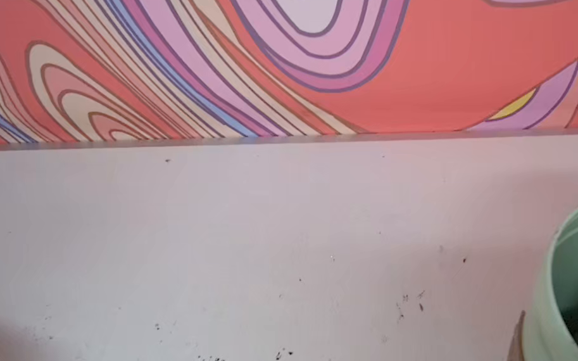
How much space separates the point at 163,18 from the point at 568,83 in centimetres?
41.7

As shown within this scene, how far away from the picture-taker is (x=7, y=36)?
0.526m

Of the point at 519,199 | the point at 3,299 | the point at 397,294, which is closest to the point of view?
the point at 397,294

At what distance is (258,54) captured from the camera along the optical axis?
1.549ft

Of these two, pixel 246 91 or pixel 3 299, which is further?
pixel 246 91

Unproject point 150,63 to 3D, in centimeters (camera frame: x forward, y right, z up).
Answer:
(50.9, -14.2, 11.4)

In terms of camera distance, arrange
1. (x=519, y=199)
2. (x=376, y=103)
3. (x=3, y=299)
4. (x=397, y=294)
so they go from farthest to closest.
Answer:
(x=376, y=103)
(x=3, y=299)
(x=519, y=199)
(x=397, y=294)

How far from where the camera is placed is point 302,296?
348mm

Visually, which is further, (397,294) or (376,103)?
(376,103)

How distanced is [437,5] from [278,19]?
156 mm

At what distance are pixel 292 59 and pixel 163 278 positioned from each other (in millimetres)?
239

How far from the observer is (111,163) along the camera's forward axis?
0.517m

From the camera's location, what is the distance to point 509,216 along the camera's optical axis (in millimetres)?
353

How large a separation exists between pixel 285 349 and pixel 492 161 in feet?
0.861

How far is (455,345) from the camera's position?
28.8cm

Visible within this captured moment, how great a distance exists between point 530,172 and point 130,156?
42.7 cm

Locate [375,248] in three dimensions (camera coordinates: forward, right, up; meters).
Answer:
(0.364, 0.077, -0.056)

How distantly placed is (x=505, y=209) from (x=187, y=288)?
11.35 inches

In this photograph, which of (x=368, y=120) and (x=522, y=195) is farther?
(x=368, y=120)

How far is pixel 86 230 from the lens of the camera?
454 mm

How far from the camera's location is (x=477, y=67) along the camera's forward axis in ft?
1.381

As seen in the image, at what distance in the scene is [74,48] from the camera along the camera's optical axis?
517 millimetres

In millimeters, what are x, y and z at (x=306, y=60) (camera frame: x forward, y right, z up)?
(466, 22, 116)
